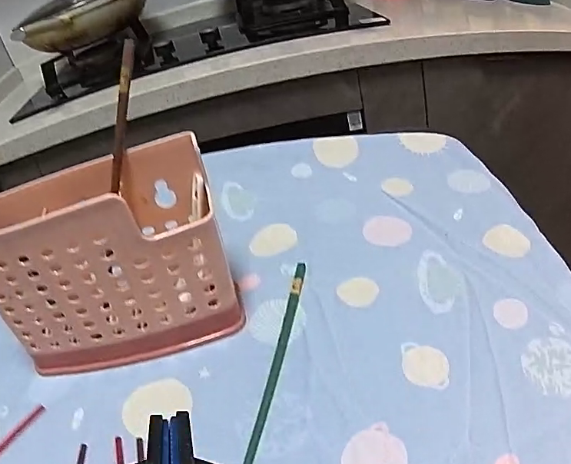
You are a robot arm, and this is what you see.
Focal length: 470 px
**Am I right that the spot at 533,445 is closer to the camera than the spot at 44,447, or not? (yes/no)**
Yes

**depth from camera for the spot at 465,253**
Looking through the camera, the spot at 465,253 is about 0.397 m away.

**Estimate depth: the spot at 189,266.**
The depth of the spot at 189,266 is 0.320 m.

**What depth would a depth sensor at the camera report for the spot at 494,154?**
Seen from the camera, the spot at 494,154 lies at a depth of 0.886 m.

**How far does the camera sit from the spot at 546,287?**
From where the picture was taken, the spot at 546,287 is about 0.352 m away.

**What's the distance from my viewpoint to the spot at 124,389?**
The spot at 124,389 sits 0.326 m from the camera.

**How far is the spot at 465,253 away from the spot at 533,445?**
In the real scene, the spot at 465,253 and the spot at 533,445 are separated by 0.183 m, point to point.

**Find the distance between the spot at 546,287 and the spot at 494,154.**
The vector from the spot at 546,287 to the spot at 494,154 has a length of 0.606 m.

